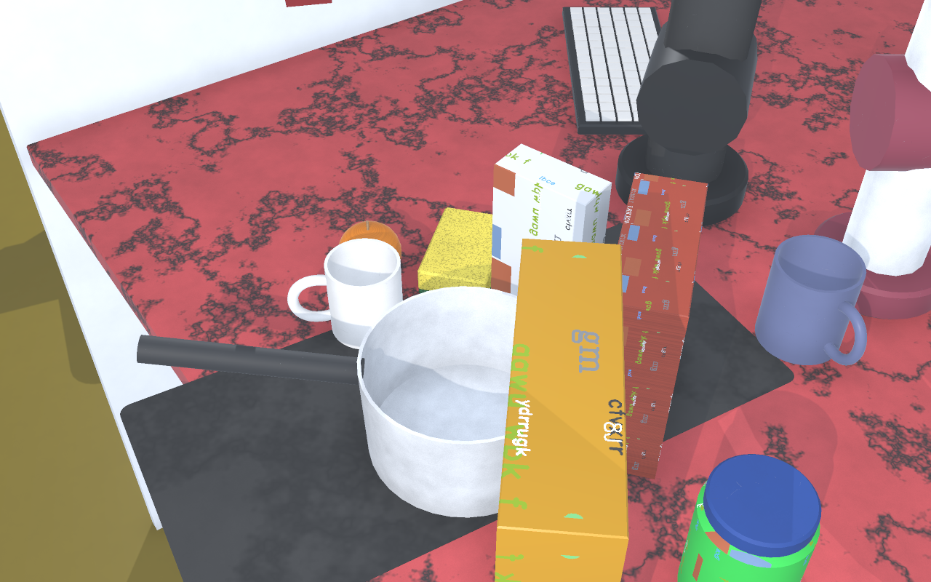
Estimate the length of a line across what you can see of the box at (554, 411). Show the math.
Actual span ≈ 5.8 cm
Opposite edges: (507, 410), (625, 414)
Span in pixels = √((625 - 507)² + (414 - 410)²) = 118 px
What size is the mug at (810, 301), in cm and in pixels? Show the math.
Actual span ≈ 11.8 cm
Opposite edges: (810, 235), (810, 364)
Span in pixels = 364 - 235 = 129 px
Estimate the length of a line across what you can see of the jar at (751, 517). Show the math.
Actual span ≈ 8.2 cm
Opposite edges: (692, 517), (820, 517)
Span in pixels = 820 - 692 = 128 px
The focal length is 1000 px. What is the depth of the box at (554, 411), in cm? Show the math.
Distance from the camera = focal length · actual span / span in pixels = 1000 · 5.8 / 118 = 49.2 cm
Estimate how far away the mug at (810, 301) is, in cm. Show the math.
Distance from the camera = focal length · actual span / span in pixels = 1000 · 11.8 / 129 = 91.5 cm
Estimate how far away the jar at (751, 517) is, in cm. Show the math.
Distance from the camera = focal length · actual span / span in pixels = 1000 · 8.2 / 128 = 64.1 cm
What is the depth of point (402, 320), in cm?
84.2
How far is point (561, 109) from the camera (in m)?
1.226
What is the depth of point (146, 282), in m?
0.992
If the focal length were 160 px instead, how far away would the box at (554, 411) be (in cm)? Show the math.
Distance from the camera = focal length · actual span / span in pixels = 160 · 5.8 / 118 = 7.9 cm
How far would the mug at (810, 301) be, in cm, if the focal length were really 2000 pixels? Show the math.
Distance from the camera = focal length · actual span / span in pixels = 2000 · 11.8 / 129 = 182.9 cm
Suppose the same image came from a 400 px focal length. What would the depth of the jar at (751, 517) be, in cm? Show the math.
Distance from the camera = focal length · actual span / span in pixels = 400 · 8.2 / 128 = 25.6 cm
